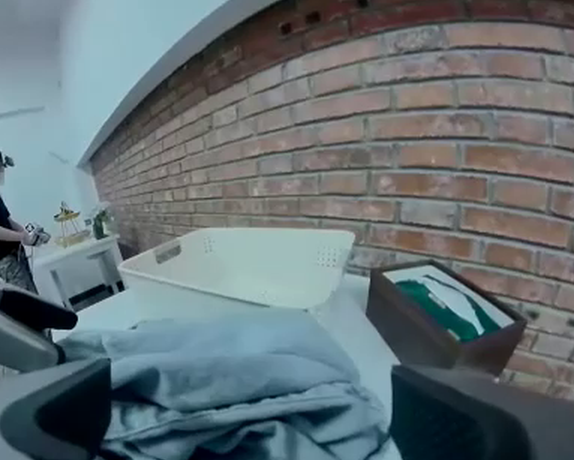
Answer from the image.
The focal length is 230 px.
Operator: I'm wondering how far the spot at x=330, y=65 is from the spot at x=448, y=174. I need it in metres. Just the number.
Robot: 0.333
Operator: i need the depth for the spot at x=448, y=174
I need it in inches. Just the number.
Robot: 15.6
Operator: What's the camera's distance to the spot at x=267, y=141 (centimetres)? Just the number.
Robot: 60.4
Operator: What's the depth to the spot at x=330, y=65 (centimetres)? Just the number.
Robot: 46.0
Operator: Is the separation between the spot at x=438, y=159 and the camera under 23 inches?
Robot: Yes
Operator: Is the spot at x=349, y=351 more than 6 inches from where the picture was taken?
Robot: Yes
